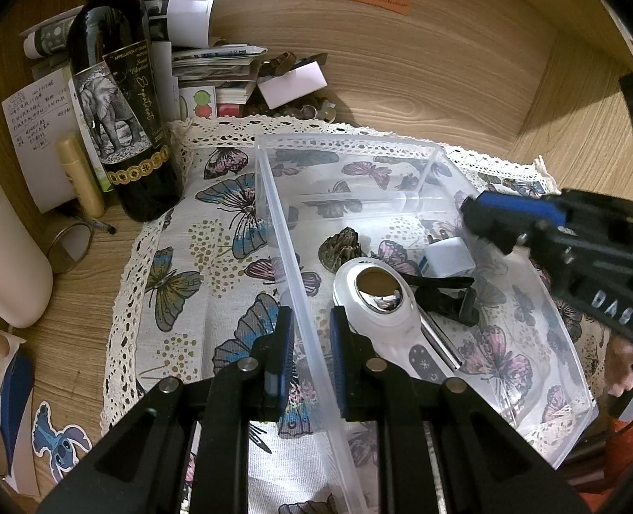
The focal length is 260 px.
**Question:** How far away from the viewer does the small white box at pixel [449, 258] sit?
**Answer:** Close to 176 mm.

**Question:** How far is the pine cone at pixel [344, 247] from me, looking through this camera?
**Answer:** Depth: 185 mm.

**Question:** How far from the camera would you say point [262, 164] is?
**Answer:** 148 mm.

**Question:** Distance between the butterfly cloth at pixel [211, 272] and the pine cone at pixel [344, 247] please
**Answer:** Estimated: 99 mm.

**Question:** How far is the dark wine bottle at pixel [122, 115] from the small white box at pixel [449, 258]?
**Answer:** I'd say 266 mm.

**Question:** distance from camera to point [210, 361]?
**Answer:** Depth: 142 mm.

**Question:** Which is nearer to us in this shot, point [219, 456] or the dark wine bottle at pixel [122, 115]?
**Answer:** I'd say point [219, 456].

